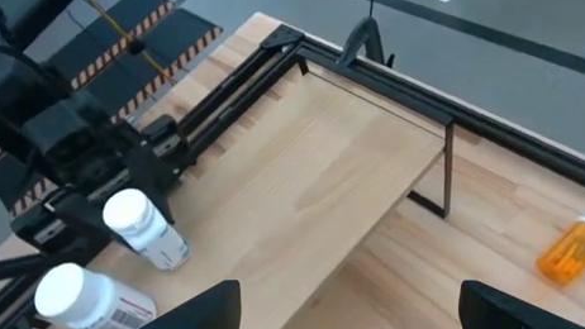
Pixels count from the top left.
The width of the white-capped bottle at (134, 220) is 3.8 cm.
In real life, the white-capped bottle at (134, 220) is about 9.0 cm long.
